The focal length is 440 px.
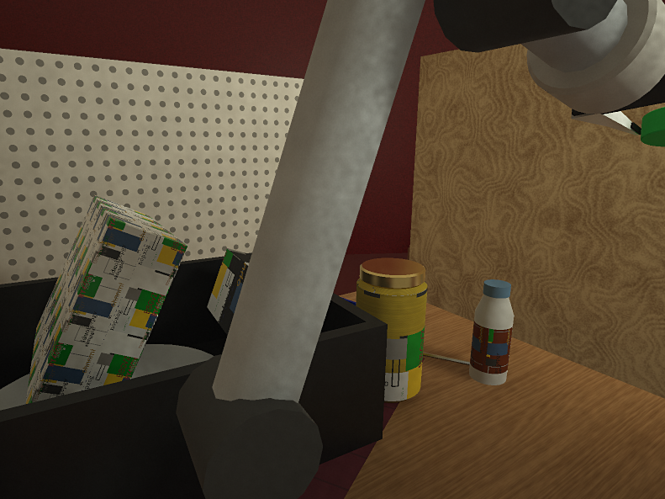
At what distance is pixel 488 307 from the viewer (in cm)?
50.7

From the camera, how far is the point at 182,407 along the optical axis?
0.804 ft

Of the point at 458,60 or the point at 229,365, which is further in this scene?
the point at 458,60

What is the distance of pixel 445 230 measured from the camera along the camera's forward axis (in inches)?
32.80

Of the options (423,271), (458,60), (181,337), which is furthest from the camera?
(458,60)

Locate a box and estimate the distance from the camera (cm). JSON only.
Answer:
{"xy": [103, 301], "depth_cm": 33.5}

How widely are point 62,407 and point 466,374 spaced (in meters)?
0.436

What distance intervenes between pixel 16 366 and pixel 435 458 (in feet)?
1.548

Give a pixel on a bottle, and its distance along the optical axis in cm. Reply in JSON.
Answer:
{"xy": [492, 334], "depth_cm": 50.7}

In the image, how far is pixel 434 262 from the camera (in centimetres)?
86.6

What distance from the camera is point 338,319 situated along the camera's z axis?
0.445 metres

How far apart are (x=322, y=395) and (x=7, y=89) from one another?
62.5 centimetres

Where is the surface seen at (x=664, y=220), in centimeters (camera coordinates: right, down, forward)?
(41.3, -3.7, 54.6)

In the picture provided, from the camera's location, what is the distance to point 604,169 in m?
0.595

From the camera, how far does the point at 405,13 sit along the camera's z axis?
0.683 ft

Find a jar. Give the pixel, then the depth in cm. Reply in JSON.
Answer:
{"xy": [404, 317], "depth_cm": 45.4}

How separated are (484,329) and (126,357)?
0.378 meters

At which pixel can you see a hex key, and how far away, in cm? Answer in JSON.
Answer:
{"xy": [446, 358], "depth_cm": 57.7}

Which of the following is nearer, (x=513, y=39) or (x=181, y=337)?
(x=513, y=39)

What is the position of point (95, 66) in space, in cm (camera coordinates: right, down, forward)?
(-36.7, -28.4, 67.9)

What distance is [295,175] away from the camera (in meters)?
0.211
